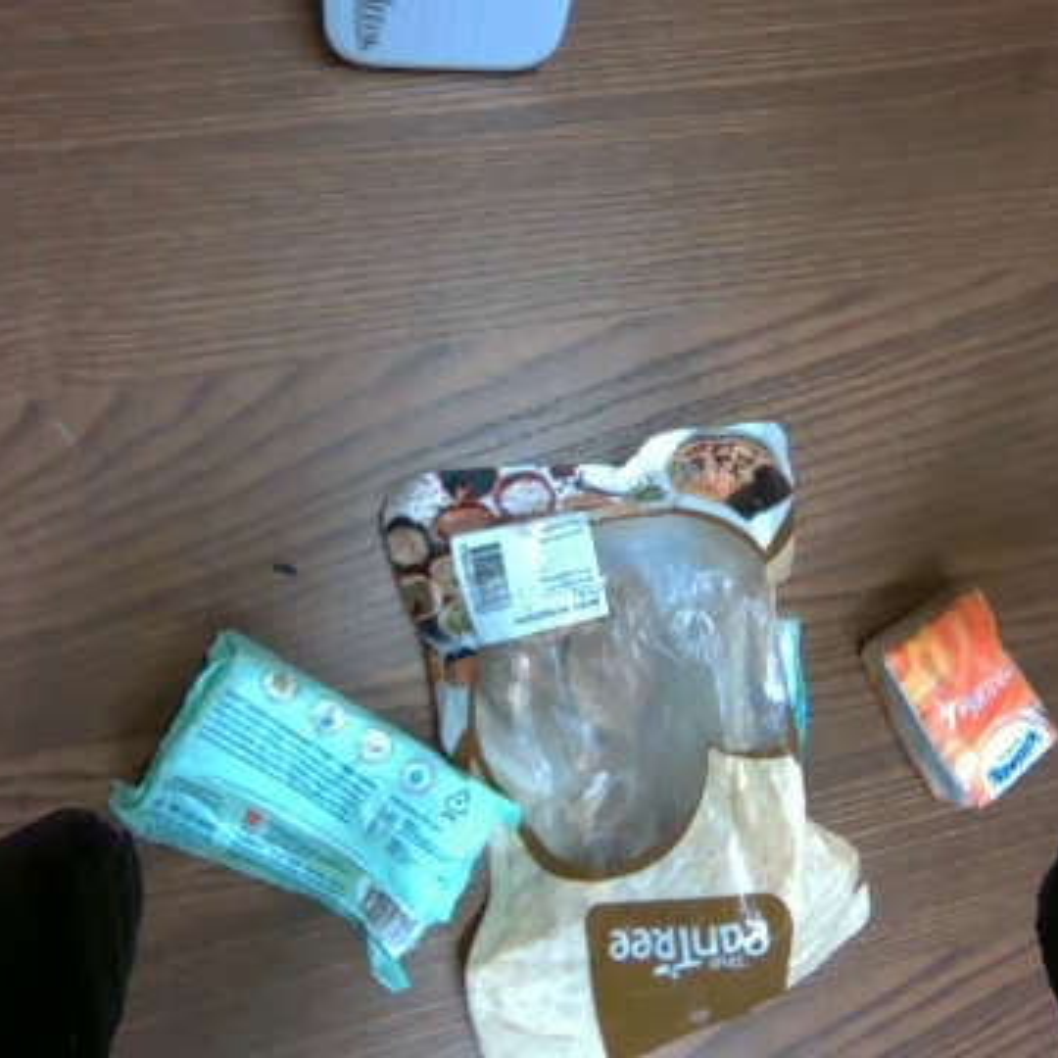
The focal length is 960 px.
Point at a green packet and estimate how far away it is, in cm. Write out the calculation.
Location: (295, 792)
Endpoints: (174, 724), (457, 898)
Size in the image = sqrt((457 - 174)^2 + (898 - 724)^2) = 332 px
Physical size ≈ 11.8 cm
Distance from the camera = focal length * physical size / size in the image = 960 * 11.8 / 332 = 34.1 cm
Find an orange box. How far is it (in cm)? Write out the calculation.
Location: (968, 715)
Endpoints: (913, 615), (1006, 786)
Size in the image = sqrt((1006 - 913)^2 + (786 - 615)^2) = 195 px
Physical size ≈ 7.7 cm
Distance from the camera = focal length * physical size / size in the image = 960 * 7.7 / 195 = 37.9 cm
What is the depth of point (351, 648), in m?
0.35
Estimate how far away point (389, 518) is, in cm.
34.9
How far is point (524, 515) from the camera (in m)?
0.34
